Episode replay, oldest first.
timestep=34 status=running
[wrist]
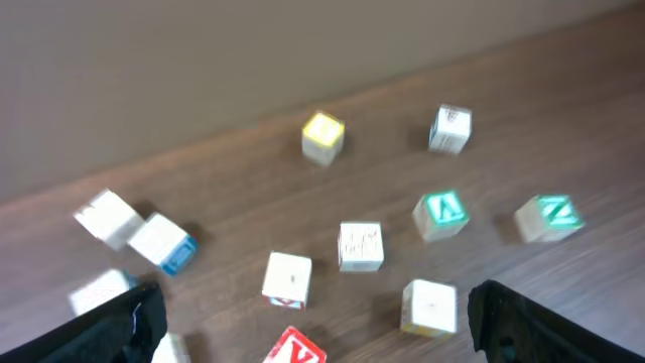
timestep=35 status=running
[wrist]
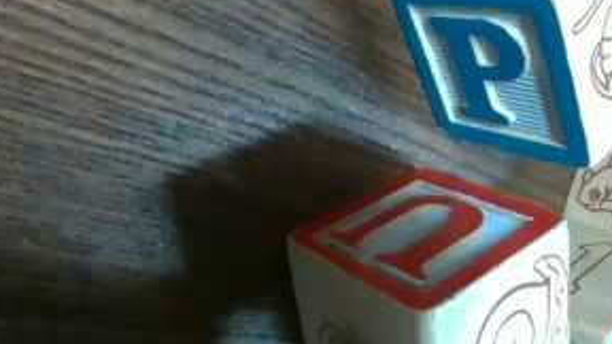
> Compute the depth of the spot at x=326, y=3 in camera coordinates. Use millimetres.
98 millimeters
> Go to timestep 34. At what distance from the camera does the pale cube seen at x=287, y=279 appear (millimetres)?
226 millimeters
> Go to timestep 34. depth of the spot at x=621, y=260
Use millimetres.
275 millimeters
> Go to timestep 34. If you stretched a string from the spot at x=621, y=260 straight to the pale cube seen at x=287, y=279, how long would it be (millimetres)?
282 millimeters
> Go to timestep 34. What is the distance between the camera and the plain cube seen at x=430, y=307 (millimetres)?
220 millimeters
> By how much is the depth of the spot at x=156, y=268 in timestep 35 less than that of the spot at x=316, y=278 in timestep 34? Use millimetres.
165 millimeters
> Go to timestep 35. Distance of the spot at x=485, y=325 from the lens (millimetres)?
87 millimeters
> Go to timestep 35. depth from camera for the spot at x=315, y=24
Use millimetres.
98 millimeters
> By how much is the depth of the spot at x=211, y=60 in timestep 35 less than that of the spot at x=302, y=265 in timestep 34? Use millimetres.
142 millimeters
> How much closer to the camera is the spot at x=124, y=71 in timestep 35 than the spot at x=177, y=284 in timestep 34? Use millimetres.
168 millimeters
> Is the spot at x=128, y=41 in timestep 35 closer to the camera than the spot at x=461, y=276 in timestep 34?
Yes
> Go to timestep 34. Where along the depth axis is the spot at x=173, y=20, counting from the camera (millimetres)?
230 millimeters
